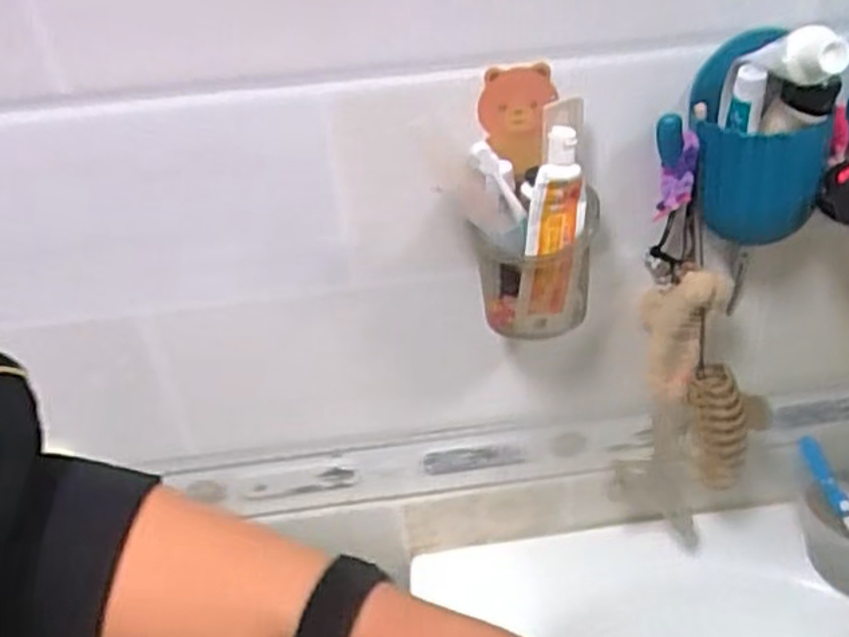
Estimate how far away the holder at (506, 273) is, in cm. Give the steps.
Opposite edges: (543, 62), (528, 340)
Real span: about 17.9 cm
Span in the image = sqrt((543 - 528)^2 + (340 - 62)^2) = 278 px
Focal length: about 870 px
Distance from the camera = focal length * real span / span in the image = 870 * 17.9 / 278 = 56.0 cm
